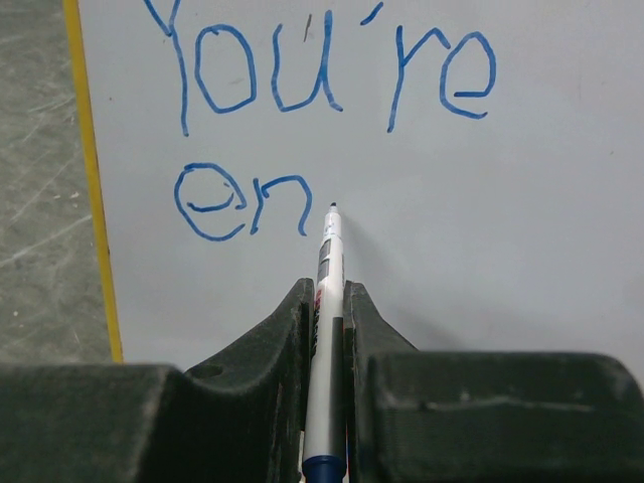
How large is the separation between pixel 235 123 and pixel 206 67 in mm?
27

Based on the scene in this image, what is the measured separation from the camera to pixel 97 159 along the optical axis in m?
0.223

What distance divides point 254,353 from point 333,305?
51 mm

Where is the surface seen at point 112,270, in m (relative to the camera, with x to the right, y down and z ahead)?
(-0.116, 0.016, 0.249)

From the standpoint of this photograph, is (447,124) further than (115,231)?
No

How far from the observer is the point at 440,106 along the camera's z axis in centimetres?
19.7

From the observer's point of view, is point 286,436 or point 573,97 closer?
point 286,436

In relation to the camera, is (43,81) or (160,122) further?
(43,81)

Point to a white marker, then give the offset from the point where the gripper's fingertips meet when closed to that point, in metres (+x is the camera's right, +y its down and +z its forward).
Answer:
(328,257), offset (-0.001, -0.012, 0.017)

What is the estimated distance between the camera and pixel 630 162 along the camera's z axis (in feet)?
0.649

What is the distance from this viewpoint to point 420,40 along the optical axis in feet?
0.612

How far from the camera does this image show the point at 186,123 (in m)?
0.212

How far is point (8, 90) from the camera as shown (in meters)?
0.417

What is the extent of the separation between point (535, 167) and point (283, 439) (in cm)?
18.0

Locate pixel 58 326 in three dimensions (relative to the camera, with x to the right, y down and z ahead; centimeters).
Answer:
(-18.7, 6.1, 32.1)

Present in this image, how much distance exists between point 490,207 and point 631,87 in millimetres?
80

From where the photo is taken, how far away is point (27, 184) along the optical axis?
1.221ft

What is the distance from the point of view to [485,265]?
22.8 cm
